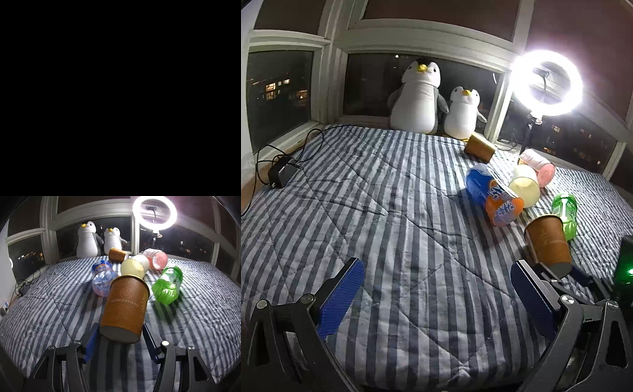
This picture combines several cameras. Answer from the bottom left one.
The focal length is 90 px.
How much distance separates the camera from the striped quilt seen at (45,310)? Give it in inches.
7.2in

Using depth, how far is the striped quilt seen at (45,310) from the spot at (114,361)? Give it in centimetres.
21.3cm

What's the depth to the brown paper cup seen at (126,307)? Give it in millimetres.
99mm

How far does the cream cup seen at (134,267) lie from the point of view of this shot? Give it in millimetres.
247mm

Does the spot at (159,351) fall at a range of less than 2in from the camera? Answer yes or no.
no

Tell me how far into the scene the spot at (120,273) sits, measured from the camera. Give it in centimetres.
33.3cm

